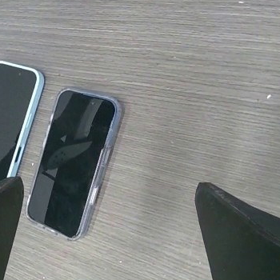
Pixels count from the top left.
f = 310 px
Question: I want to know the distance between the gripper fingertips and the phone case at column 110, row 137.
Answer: 0.164 m.

